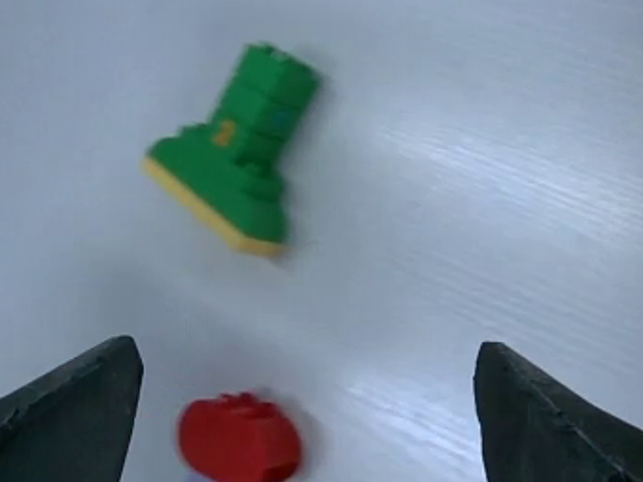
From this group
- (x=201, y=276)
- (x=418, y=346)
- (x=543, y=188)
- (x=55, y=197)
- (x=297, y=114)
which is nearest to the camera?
(x=543, y=188)

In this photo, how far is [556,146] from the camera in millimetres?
337

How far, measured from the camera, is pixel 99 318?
0.493 metres

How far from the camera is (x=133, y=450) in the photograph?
462 mm

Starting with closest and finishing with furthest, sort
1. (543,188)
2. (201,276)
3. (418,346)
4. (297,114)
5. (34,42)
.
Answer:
(543,188), (418,346), (297,114), (201,276), (34,42)

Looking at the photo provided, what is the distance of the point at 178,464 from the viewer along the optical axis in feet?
1.444

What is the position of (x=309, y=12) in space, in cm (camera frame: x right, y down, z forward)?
(-0.7, -12.9, 42.5)

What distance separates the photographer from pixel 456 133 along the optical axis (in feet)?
1.198

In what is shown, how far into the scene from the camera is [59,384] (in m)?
0.113

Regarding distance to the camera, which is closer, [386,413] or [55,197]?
[386,413]

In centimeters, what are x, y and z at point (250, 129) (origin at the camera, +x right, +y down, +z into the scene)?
(-3.8, -5.9, 39.9)

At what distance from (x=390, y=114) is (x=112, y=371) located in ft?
0.919

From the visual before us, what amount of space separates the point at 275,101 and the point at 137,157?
13.4 cm

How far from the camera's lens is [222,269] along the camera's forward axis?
1.439ft

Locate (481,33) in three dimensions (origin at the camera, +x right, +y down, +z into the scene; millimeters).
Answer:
(78, -101, 364)

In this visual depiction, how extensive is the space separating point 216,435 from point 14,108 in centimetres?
33.0

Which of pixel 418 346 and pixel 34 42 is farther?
pixel 34 42

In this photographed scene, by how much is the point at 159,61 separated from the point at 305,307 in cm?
20.0

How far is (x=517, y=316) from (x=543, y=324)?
13mm

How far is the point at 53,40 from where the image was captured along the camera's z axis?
55.5cm

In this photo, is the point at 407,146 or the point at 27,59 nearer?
the point at 407,146

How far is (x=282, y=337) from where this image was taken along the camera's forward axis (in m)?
0.409

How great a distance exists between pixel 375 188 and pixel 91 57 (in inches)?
10.14
